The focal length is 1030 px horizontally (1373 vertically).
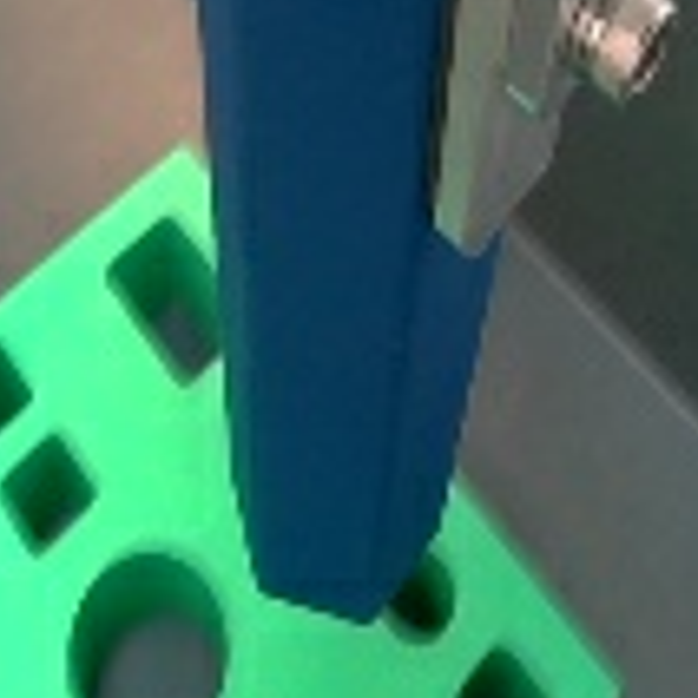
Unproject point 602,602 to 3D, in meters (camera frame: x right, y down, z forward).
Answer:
(0.098, 0.074, 0.411)

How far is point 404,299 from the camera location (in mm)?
150

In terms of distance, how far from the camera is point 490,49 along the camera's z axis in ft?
0.38

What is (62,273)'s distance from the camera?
38.9 centimetres

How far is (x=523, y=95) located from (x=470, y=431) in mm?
321

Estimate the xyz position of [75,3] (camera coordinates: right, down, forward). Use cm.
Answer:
(-14.0, -13.3, 51.0)

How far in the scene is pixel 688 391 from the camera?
44.7 cm

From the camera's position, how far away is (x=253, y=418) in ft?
0.58

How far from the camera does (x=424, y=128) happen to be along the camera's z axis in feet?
0.43

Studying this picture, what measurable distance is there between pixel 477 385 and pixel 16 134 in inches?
9.12

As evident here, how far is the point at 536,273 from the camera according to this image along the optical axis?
470 mm

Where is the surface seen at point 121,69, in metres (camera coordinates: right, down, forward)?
(-0.112, -0.104, 0.496)

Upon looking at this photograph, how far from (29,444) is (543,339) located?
0.727 ft

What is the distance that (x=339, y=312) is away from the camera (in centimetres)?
15.5

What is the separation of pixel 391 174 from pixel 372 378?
0.04m

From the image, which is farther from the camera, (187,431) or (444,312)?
(187,431)

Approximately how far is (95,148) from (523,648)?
262 mm

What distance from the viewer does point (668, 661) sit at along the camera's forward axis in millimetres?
404

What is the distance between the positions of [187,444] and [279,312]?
0.710 ft
